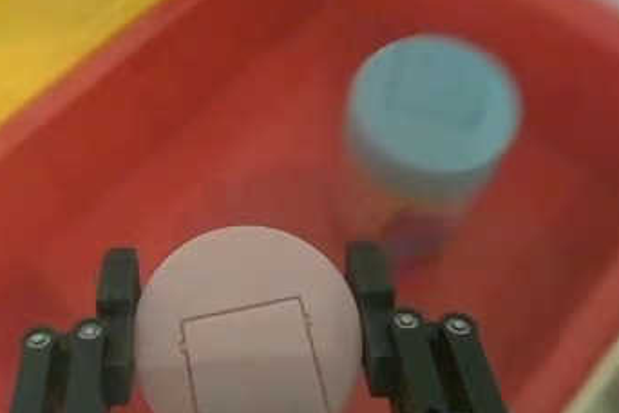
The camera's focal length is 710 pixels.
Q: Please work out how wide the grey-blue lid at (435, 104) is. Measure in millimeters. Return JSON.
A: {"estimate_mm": 48}
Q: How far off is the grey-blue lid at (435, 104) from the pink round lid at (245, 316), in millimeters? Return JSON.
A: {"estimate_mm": 105}
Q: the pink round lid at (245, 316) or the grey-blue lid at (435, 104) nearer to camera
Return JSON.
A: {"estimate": "pink round lid"}
